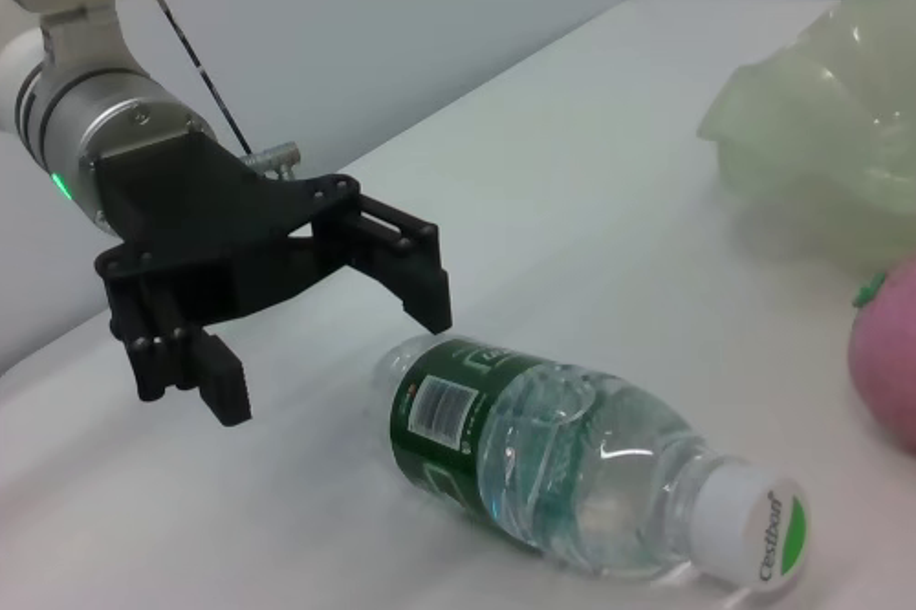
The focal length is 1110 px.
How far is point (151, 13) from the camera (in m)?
0.844
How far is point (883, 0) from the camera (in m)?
0.543
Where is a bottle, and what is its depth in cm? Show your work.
Location: (563, 453)
Endpoints: (552, 559), (626, 381)
Size in the image = √((626 - 552)² + (559 - 381)²) = 193 px
True size ≈ 6.0 cm
Distance = focal length · true size / size in the image = 1110 · 6.0 / 193 = 34.5 cm
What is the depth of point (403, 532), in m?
0.427
